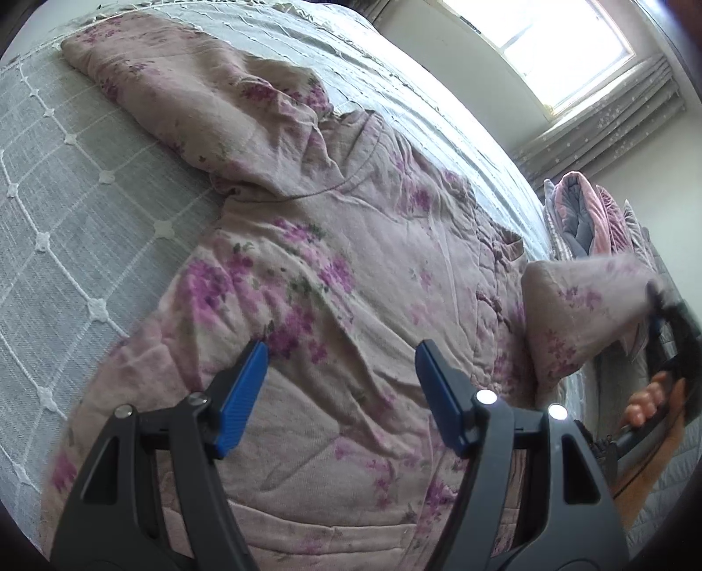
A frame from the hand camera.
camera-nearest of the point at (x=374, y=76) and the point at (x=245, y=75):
The point at (x=245, y=75).
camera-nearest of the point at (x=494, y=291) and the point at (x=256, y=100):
The point at (x=256, y=100).
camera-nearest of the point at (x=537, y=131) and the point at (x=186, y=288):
The point at (x=186, y=288).
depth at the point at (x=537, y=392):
280mm.
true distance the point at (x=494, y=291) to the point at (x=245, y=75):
378mm.
